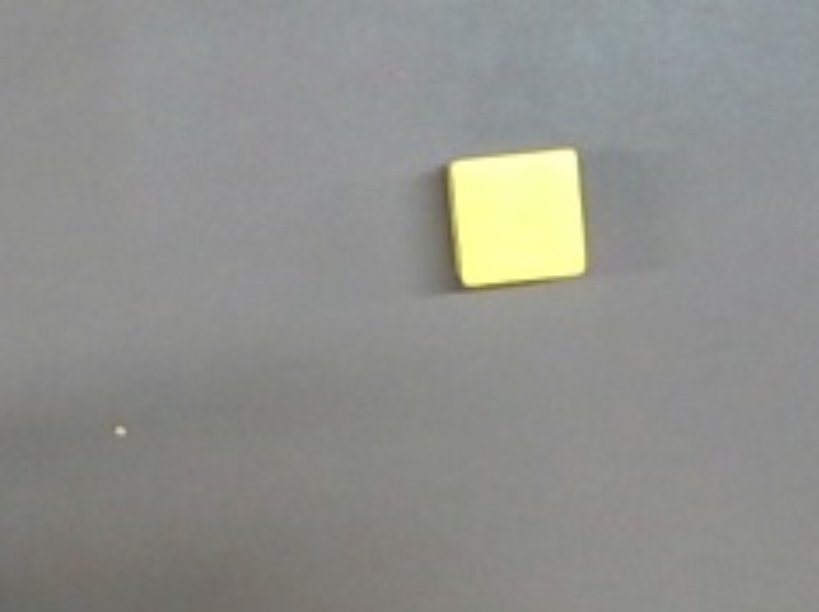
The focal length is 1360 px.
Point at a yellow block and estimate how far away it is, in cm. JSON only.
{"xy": [516, 201], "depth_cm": 52.8}
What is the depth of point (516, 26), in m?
0.560
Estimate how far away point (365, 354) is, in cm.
58.5
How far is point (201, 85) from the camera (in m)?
0.568
